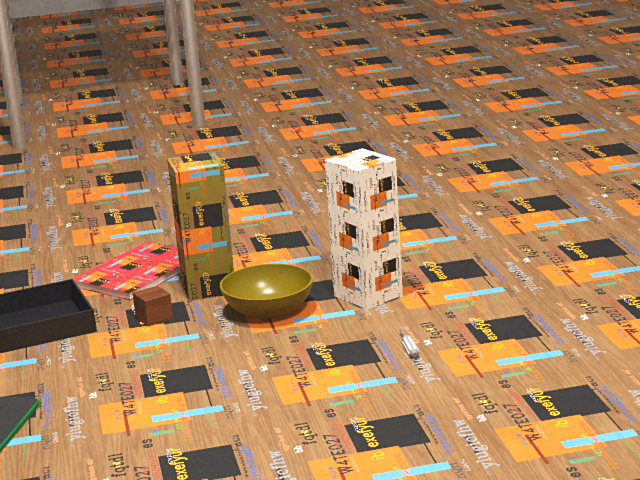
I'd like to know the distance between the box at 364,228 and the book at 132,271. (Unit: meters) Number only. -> 0.42
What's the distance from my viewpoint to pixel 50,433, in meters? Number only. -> 1.69
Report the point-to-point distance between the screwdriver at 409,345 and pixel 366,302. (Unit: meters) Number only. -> 0.16
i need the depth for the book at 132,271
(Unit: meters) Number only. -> 2.14
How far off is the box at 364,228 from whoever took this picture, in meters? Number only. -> 1.92
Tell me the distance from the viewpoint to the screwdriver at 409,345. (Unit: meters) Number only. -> 1.82
